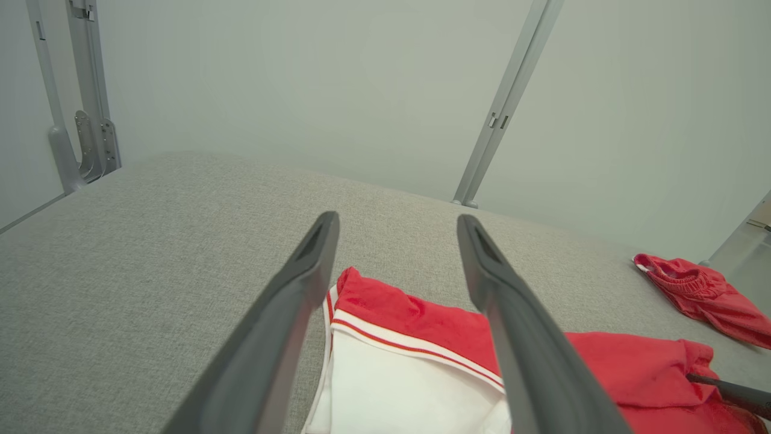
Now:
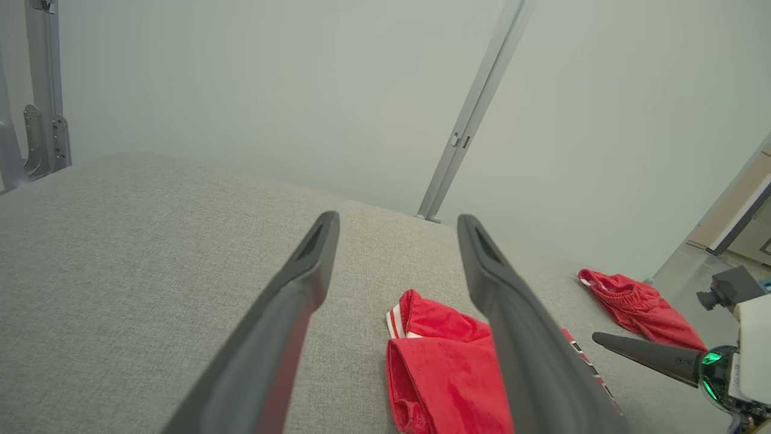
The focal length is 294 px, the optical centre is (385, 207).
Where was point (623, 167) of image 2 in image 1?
[678, 141]
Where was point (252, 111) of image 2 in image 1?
[285, 103]
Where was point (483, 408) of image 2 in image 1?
hidden
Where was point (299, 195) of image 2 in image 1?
[338, 186]
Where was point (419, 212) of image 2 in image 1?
[455, 197]
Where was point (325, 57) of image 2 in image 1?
[355, 42]
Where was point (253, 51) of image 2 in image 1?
[283, 42]
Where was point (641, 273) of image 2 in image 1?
[695, 256]
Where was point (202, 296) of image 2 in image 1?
[256, 291]
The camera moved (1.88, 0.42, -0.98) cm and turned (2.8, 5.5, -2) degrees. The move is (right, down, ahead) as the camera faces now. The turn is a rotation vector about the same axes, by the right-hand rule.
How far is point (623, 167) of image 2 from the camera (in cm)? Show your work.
In image 1: (678, 141)
Lens distortion: too large to triangulate
Depth by eye ≈ 85.9 cm
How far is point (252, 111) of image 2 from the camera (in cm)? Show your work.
In image 1: (285, 103)
Lens distortion: small
Corrected for the turn = (285, 103) rotated by (-2.8, -5.5, 2) degrees = (258, 111)
Disparity in x = 258 - 252 = 6 px, too small to triangulate
Depth by eye ≈ 70.4 cm
